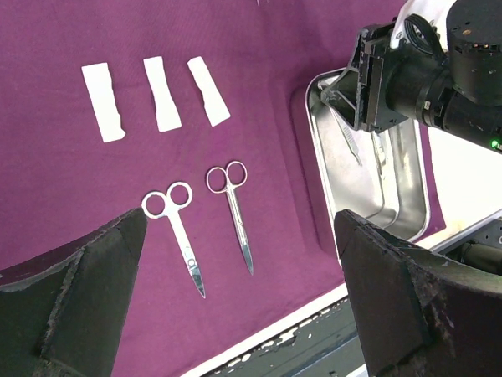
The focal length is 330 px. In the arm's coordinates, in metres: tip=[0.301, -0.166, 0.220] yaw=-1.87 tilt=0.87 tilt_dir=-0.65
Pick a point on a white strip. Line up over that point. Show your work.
White strip: at (97, 77)
Where the gripper would land: (169, 182)
Error right in the image ~ -0.065 m
Error up in the image ~ 0.100 m
Image right, in the arm's axes = (cos(yaw), sin(yaw)) = (cos(-1.87), sin(-1.87)) = (-0.295, -0.956)
Image up, in the arm's axes = (-sin(yaw), cos(yaw)) = (0.956, -0.295)
Move = error right * image right + error up * image up = -0.065 * (-0.295, -0.956) + 0.100 * (0.956, -0.295) = (0.115, 0.033) m
Goal = tip + move = (0.301, -0.166) + (0.115, 0.033) = (0.416, -0.133) m
Distance to move = sqrt(0.115**2 + 0.033**2) = 0.120 m
Lined up to begin with (within 0.02 m)? 0.120 >= 0.02, so no
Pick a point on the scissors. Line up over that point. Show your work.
Scissors: at (171, 209)
Where the gripper would land: (169, 182)
Error right in the image ~ 0.003 m
Error up in the image ~ -0.028 m
Image right, in the arm's axes = (cos(yaw), sin(yaw)) = (cos(-1.87), sin(-1.87)) = (-0.295, -0.956)
Image up, in the arm's axes = (-sin(yaw), cos(yaw)) = (0.956, -0.295)
Move = error right * image right + error up * image up = 0.003 * (-0.295, -0.956) + (-0.028) * (0.956, -0.295) = (-0.028, 0.005) m
Goal = tip + move = (0.301, -0.166) + (-0.028, 0.005) = (0.273, -0.161) m
Distance to move = sqrt((-0.028)**2 + 0.005**2) = 0.028 m
Lined up to begin with (within 0.02 m)? 0.028 >= 0.02, so no
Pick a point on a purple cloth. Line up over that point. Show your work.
Purple cloth: at (47, 183)
Where the gripper would land: (169, 182)
Error right in the image ~ -0.111 m
Error up in the image ~ 0.003 m
Image right, in the arm's axes = (cos(yaw), sin(yaw)) = (cos(-1.87), sin(-1.87)) = (-0.295, -0.956)
Image up, in the arm's axes = (-sin(yaw), cos(yaw)) = (0.956, -0.295)
Move = error right * image right + error up * image up = -0.111 * (-0.295, -0.956) + 0.003 * (0.956, -0.295) = (0.036, 0.105) m
Goal = tip + move = (0.301, -0.166) + (0.036, 0.105) = (0.337, -0.061) m
Distance to move = sqrt(0.036**2 + 0.105**2) = 0.111 m
Lined up to begin with (within 0.02 m)? 0.111 >= 0.02, so no
